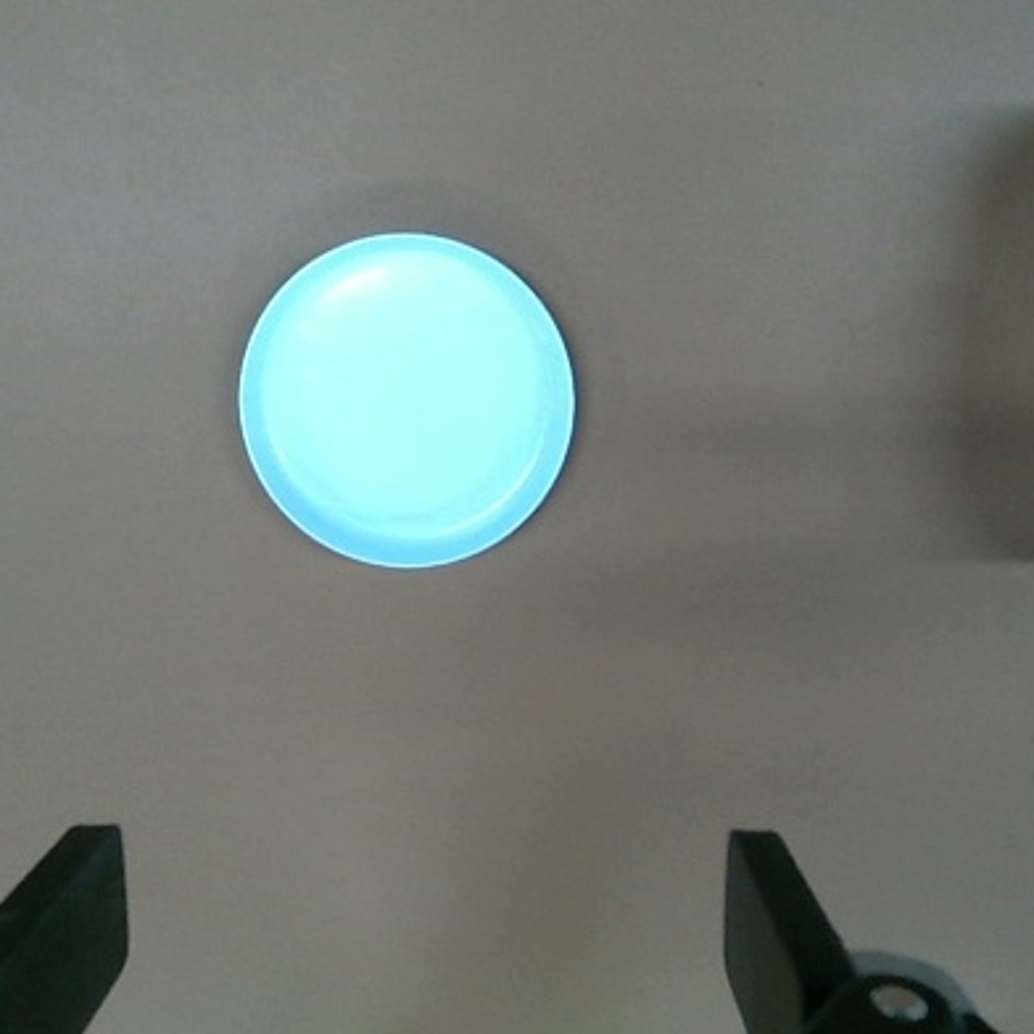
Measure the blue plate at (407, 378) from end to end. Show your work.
True size ≈ 18.6 cm
Edge pixels: (241, 400), (573, 400)
Apparent size = 573 - 241 = 332 px
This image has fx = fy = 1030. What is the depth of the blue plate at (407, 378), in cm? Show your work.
Distance from the camera = focal length * true size / apparent size = 1030 * 18.6 / 332 = 57.7 cm
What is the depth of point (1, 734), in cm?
62.5
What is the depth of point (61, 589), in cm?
60.7
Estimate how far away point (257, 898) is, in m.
0.65
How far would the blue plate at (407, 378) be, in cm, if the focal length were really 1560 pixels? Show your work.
Distance from the camera = focal length * true size / apparent size = 1560 * 18.6 / 332 = 87.4 cm
